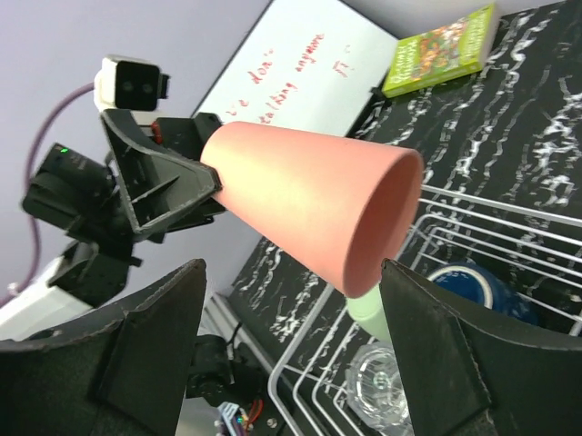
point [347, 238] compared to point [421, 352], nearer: Point [421, 352]
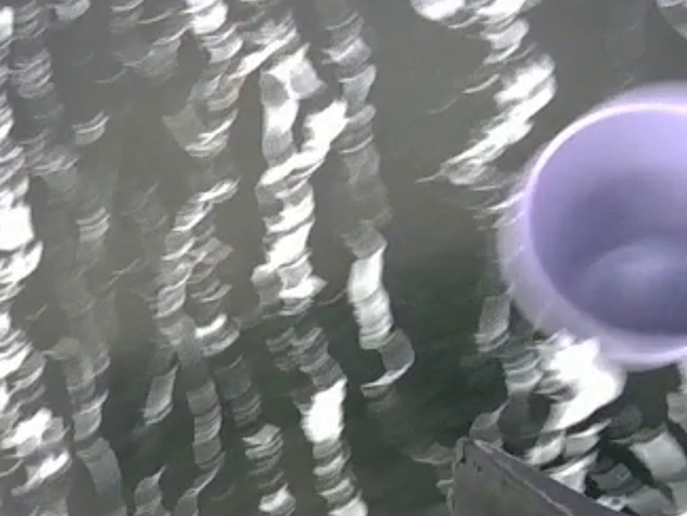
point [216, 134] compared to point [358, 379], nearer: Point [358, 379]
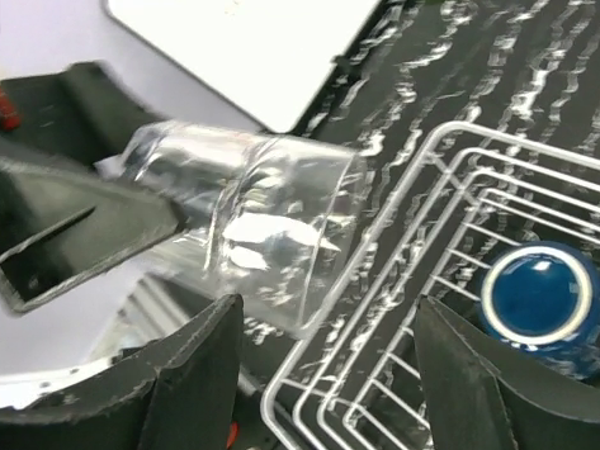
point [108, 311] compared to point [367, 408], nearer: Point [367, 408]
